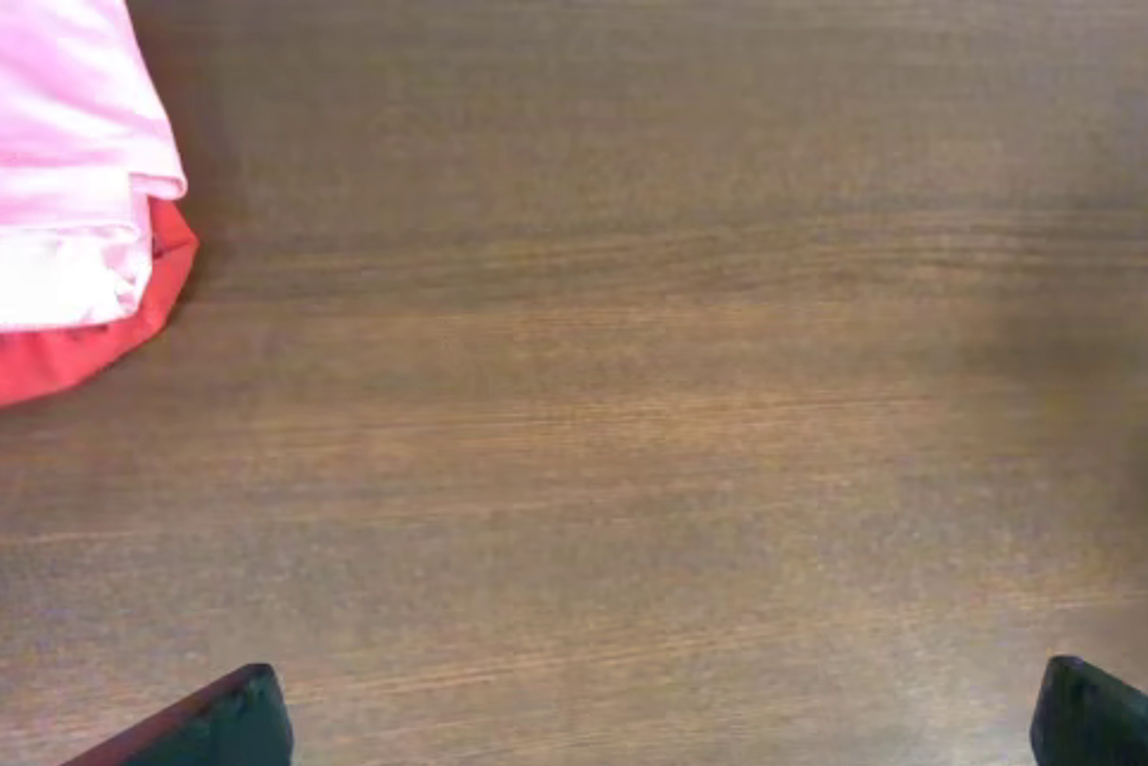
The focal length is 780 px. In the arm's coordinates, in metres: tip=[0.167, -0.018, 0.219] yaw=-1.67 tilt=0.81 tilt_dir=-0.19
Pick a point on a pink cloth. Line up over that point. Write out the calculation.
Pink cloth: pixel (39, 141)
Spot straight below the gripper: (608, 707)
Offset right in the picture ≈ -0.242 m
Offset up in the picture ≈ 0.214 m
Picture right, in the arm's axes = (cos(yaw), sin(yaw)) = (cos(-1.67), sin(-1.67)) = (-0.099, -0.995)
Picture up, in the arm's axes = (-sin(yaw), cos(yaw)) = (0.995, -0.099)
Move = offset right × picture right + offset up × picture up = -0.242 × (-0.099, -0.995) + 0.214 × (0.995, -0.099) = (0.237, 0.220) m
New position = tip + move = (0.167, -0.018) + (0.237, 0.220) = (0.404, 0.202) m
Length of the move = √(0.237² + 0.220²) = 0.323 m
Lined up to begin with (within 0.02 m)? 0.323 ≥ 0.02, so no
